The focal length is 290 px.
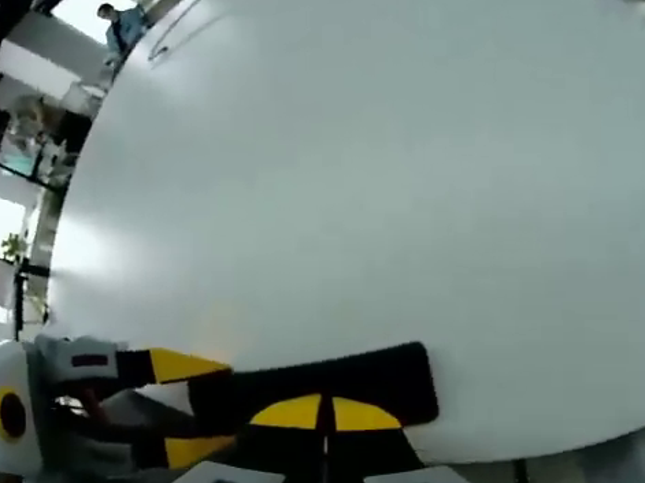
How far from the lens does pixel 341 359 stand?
0.390 ft

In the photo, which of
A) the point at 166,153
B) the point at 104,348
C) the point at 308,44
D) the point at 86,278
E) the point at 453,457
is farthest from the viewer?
the point at 86,278

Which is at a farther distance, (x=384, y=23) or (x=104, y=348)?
(x=384, y=23)

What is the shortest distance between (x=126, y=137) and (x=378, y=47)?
0.42m

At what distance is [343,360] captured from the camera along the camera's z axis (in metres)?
0.12

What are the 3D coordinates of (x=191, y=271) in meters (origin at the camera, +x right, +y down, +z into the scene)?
(-0.100, 0.022, 0.204)

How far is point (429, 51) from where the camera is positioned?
0.16 m

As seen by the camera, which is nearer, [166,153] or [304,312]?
[304,312]

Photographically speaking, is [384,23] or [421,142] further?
[384,23]

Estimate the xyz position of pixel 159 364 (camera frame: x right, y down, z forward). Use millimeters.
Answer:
(-88, 65, 128)

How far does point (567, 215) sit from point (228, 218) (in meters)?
0.21

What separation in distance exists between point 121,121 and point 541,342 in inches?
26.72

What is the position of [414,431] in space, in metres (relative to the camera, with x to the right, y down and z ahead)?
(0.043, 0.088, 0.109)

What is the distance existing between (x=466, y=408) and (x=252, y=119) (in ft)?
0.79

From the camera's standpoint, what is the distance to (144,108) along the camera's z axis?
1.249 ft

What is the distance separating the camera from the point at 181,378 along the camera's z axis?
13.2 centimetres

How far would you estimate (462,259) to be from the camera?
121mm

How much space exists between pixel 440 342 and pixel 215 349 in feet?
0.46

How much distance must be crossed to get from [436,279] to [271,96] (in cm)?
18.8

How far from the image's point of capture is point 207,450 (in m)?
0.12

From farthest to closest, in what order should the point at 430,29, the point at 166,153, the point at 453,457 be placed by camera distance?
the point at 166,153, the point at 430,29, the point at 453,457

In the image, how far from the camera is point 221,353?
0.17m

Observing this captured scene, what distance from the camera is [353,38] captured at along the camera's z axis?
193 mm
